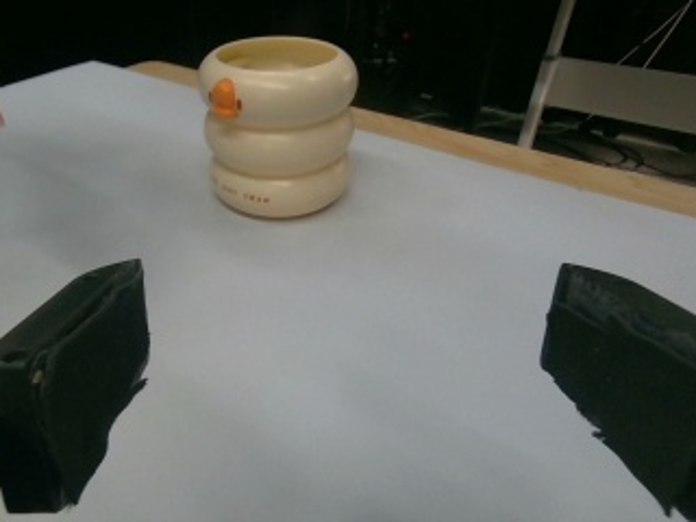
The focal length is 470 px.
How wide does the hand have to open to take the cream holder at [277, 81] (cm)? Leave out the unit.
9.6
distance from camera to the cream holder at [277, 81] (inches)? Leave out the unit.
10.6
